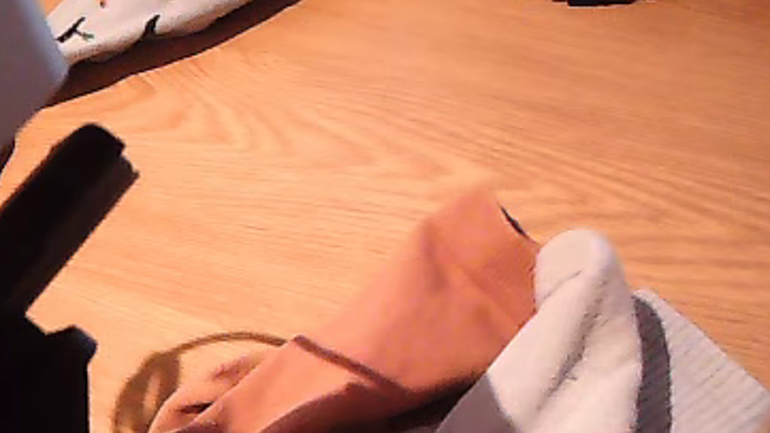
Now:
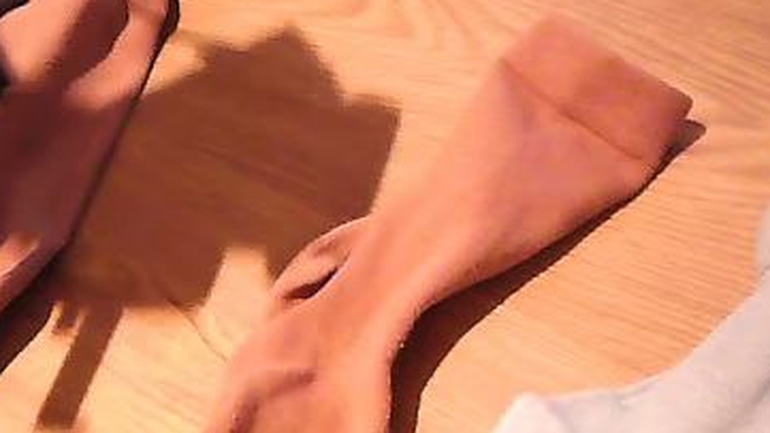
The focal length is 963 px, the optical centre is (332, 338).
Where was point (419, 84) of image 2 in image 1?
[240, 181]
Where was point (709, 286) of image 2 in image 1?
[499, 325]
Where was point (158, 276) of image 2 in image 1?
hidden
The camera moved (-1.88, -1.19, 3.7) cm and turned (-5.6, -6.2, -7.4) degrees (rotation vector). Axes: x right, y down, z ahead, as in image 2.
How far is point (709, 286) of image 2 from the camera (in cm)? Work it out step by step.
Same point in image 1: (499, 325)
Lens distortion: small
Without the rotation = (499, 325) rotated by (5.6, 6.2, 7.4) degrees = (616, 258)
Parallax in x = 616 - 709 = -93 px
Pixels from centre = 616 - 332 = 284 px
Depth = (focal length · move right - pixels from centre · move ahead) / parallax = (963 · (-1.88) - 284 · 3.7) / (-93) = (-1810.44 - 1050.8) / (-93) = -2861.24 / (-93) = 30.8 cm
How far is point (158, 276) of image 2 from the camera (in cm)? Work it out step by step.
Same point in image 1: hidden, so can't triangulate
Estimated depth ≈ 36.5 cm
